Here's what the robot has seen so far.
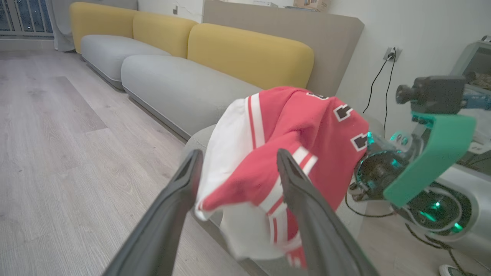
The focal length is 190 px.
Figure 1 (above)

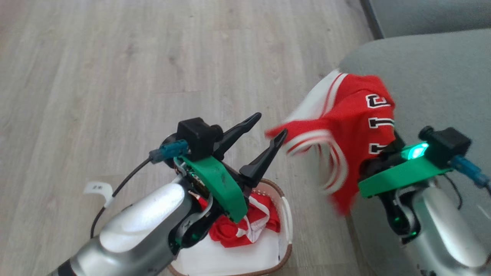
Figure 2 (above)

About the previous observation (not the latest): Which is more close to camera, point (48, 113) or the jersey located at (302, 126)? jersey located at (302, 126)
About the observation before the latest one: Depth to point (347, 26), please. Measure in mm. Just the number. 1172
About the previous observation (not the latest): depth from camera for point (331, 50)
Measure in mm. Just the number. 1264
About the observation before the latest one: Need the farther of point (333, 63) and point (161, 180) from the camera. point (333, 63)
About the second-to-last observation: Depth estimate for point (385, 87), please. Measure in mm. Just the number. 1339
